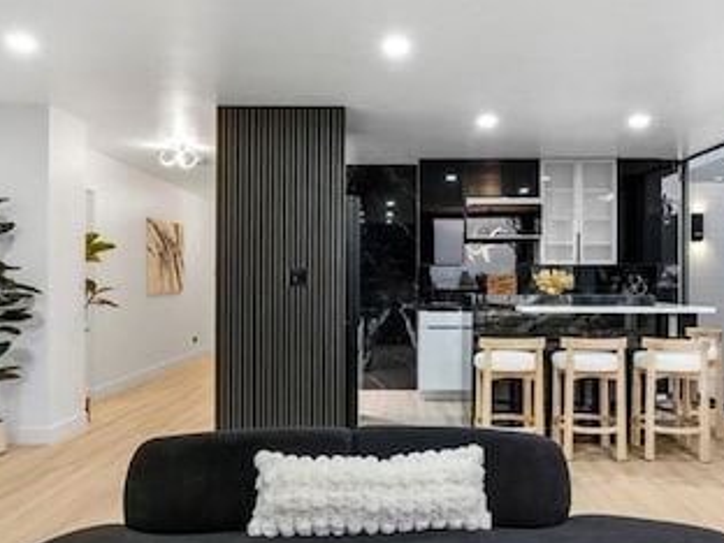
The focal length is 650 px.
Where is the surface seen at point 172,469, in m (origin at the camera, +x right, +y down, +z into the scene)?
(-0.69, 0.73, 2.43)

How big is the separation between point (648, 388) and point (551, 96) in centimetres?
232

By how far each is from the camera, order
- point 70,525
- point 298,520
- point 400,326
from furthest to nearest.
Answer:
point 400,326
point 70,525
point 298,520

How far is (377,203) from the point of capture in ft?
25.5

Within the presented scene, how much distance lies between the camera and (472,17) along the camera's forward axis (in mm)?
3438

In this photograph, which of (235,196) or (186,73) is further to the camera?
(235,196)

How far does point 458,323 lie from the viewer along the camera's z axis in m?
6.99

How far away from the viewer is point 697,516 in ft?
11.6

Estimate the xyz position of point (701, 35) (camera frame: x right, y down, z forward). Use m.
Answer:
(1.96, -1.35, 3.64)

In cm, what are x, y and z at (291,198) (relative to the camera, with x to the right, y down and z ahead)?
(-56, -59, 526)

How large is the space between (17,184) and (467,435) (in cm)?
438

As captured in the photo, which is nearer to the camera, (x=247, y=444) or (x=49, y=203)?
(x=247, y=444)

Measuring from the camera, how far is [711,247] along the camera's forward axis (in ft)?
24.5

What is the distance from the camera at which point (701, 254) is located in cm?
742

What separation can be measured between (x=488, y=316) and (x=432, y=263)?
2.50 metres

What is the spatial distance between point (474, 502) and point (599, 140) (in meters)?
5.16

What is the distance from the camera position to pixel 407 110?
5.38 metres

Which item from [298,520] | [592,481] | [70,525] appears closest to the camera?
[298,520]

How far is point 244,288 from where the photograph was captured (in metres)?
5.25

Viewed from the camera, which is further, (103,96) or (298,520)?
(103,96)

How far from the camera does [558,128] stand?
19.9 feet

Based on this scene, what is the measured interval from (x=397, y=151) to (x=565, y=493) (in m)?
5.28

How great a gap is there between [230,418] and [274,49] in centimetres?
287
